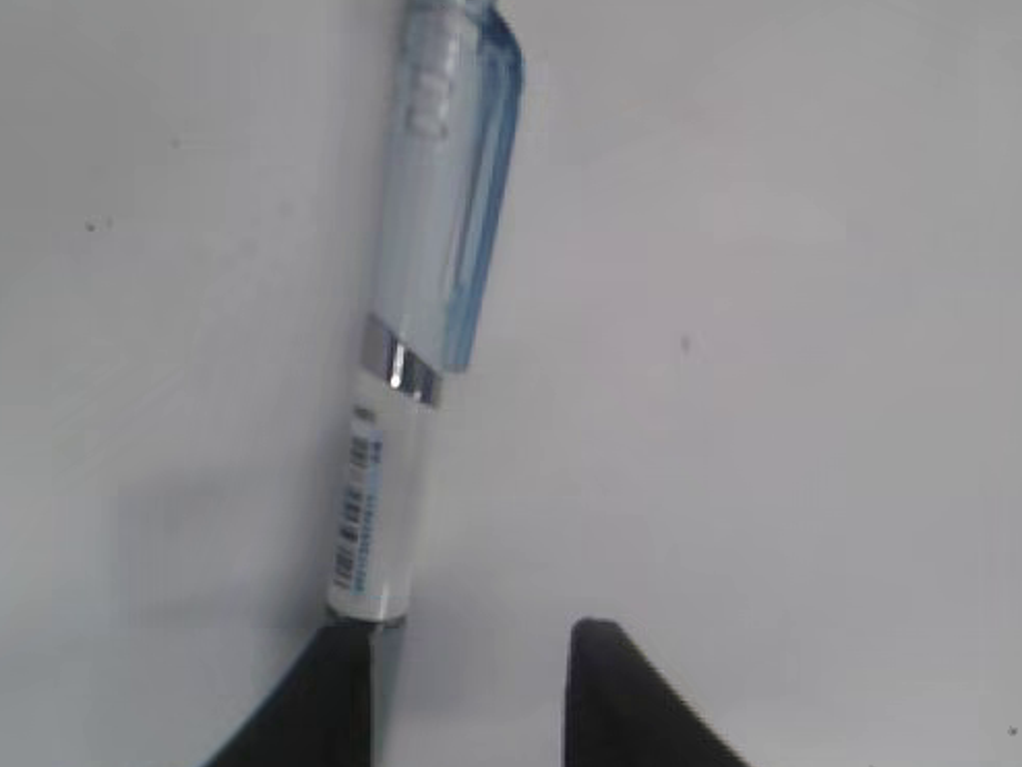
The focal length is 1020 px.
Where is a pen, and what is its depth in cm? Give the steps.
Pixel: (460, 58)
Edge pixels: (375, 290), (478, 304)
Size in the image = sqrt((478 - 375)^2 + (304 - 290)^2) = 104 px
Physical size: about 1.3 cm
Distance from the camera = focal length * physical size / size in the image = 1020 * 1.3 / 104 = 12.8 cm
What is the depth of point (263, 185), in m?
0.132
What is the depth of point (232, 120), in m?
0.129
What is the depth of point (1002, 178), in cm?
13.9
